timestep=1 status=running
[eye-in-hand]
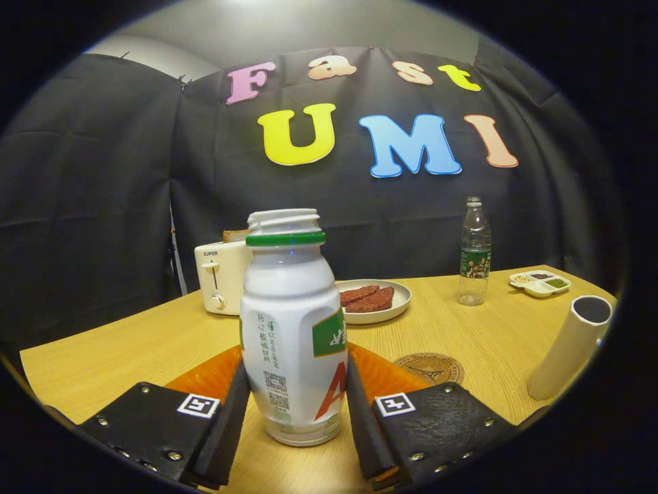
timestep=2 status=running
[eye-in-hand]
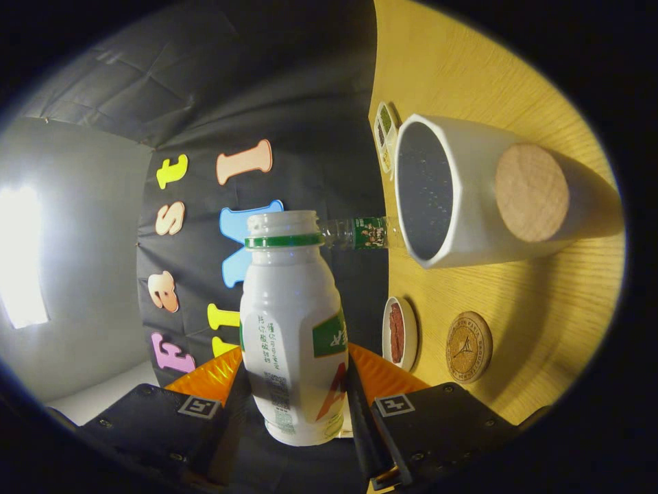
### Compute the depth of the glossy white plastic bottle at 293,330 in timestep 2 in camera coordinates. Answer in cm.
8.6 cm.

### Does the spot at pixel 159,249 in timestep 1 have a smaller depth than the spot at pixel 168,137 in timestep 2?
Yes.

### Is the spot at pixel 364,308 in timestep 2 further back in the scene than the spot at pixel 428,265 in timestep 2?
Yes.

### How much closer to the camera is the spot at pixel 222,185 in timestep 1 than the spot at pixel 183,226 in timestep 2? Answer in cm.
13.3 cm.

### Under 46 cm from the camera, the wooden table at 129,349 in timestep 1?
Yes.

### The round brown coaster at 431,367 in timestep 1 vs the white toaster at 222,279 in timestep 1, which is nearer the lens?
The round brown coaster.

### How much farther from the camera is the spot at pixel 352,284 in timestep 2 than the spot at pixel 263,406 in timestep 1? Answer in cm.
64.1 cm.

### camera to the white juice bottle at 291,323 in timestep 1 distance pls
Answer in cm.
8.5 cm.

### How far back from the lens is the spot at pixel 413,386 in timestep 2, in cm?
7.8 cm.

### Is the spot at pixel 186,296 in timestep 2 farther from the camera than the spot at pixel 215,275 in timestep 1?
Yes.

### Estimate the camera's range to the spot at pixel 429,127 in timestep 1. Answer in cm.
64.7 cm.

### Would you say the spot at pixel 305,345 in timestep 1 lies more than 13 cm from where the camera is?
No.

